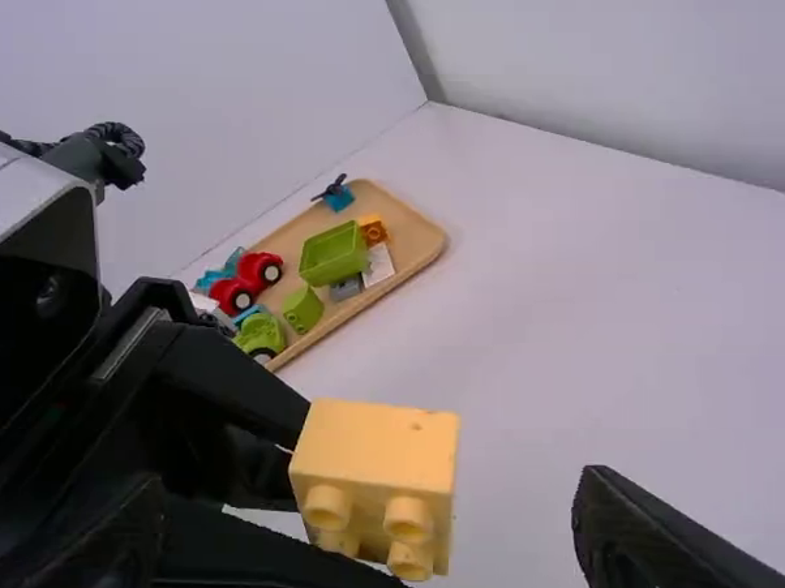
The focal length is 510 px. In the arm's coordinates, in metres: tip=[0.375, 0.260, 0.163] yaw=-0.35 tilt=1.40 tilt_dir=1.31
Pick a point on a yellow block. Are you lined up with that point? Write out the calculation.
Yellow block: pixel (374, 453)
Spot straight below the gripper: (379, 504)
Error right in the picture ≈ 0.001 m
Error up in the picture ≈ 0.010 m
Picture right, in the arm's axes = (cos(yaw), sin(yaw)) = (cos(-0.35), sin(-0.35)) = (0.939, -0.343)
Picture up, in the arm's axes = (-sin(yaw), cos(yaw)) = (0.343, 0.939)
Move = error right · picture right + error up · picture up = 0.001 · (0.939, -0.343) + 0.010 · (0.343, 0.939) = (0.004, 0.009) m
Goal = tip + move = (0.375, 0.260) + (0.004, 0.009) = (0.379, 0.269) m
Distance to move = √(0.004² + 0.009²) = 0.010 m
Lined up (within 0.02 m)? 0.010 < 0.02, so yes
